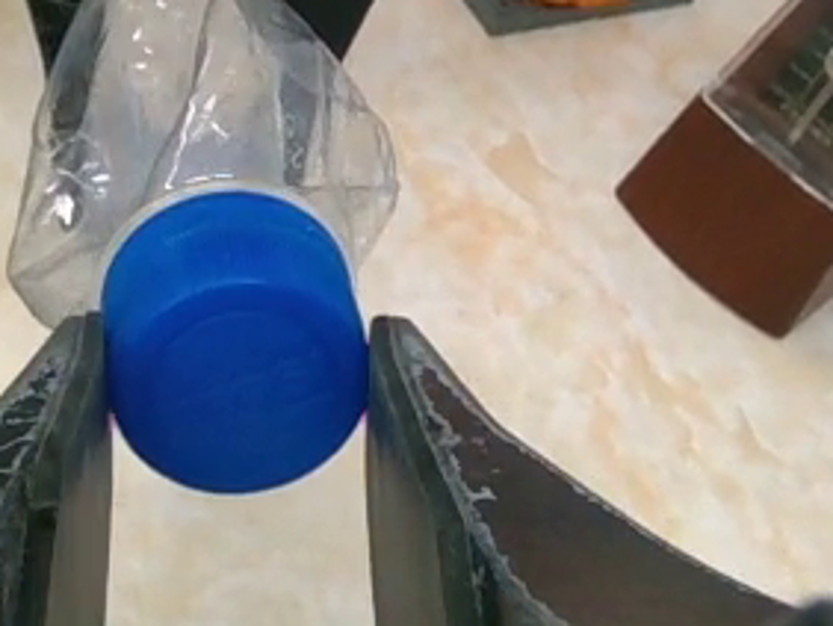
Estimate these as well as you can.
Prompt: versus the brown metronome, is the blue cap at column 225, row 296 farther or closer in camera depth?
Response: Closer

Prompt: which direction does the brown metronome need to be dragged to reach the blue cap at column 225, row 296, right or left?
Response: Left

Prompt: Would the blue cap at column 225, row 296 be too wide for fingers opened to 60 mm? Return a boolean.
Response: False

Prompt: With respect to the picture, does the brown metronome head down or up to reach the blue cap at column 225, row 296?
Response: Down

